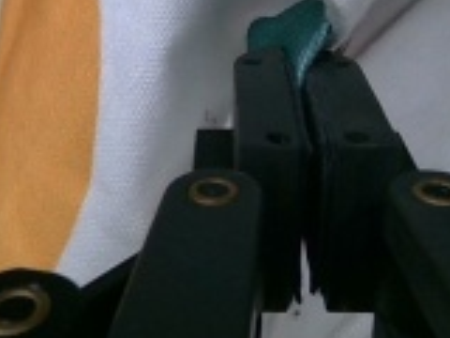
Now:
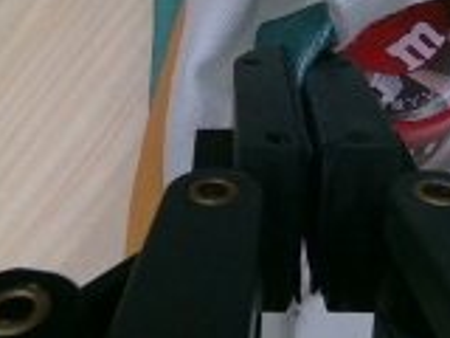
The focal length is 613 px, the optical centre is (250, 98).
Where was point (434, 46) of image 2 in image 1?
out of view
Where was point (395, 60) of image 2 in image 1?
out of view
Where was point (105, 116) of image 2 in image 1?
out of view
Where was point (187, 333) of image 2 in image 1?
on the gripper
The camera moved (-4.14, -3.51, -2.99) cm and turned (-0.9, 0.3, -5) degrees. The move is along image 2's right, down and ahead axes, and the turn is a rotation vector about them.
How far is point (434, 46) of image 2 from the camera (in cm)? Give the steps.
In image 1: out of view, so can't triangulate
Depth by eye ≈ 17.4 cm
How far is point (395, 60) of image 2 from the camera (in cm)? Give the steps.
In image 1: out of view, so can't triangulate
Depth by eye ≈ 17.4 cm
